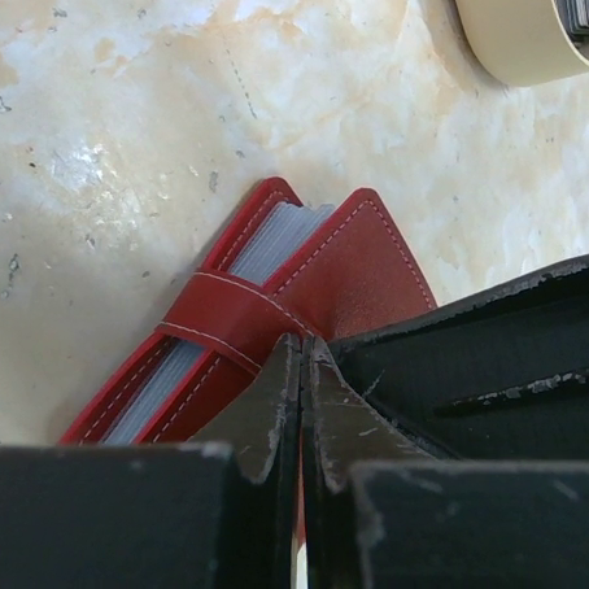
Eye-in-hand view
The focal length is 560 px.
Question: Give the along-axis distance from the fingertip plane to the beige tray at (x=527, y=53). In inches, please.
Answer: 5.3 in.

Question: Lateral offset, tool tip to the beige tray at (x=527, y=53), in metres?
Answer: Right: 0.092 m.

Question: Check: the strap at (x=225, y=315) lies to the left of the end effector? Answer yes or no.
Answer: Yes.

